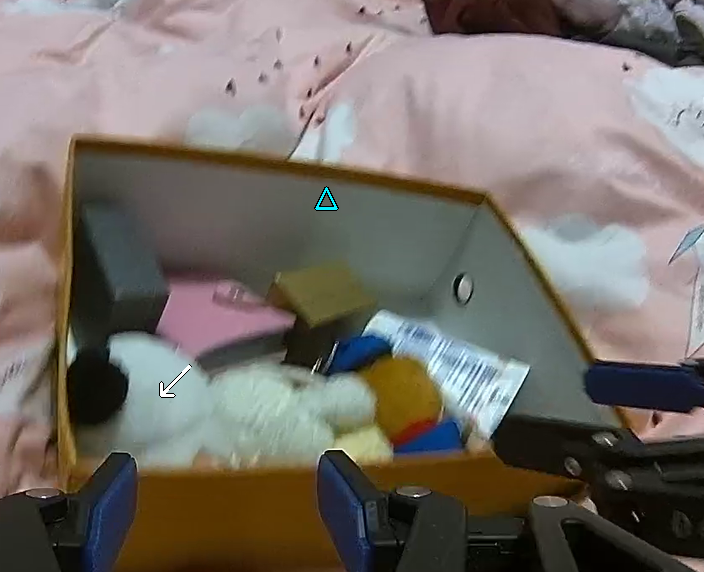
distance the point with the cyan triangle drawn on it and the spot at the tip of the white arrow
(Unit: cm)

19.4 centimeters

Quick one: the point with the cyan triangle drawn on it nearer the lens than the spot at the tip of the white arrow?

no

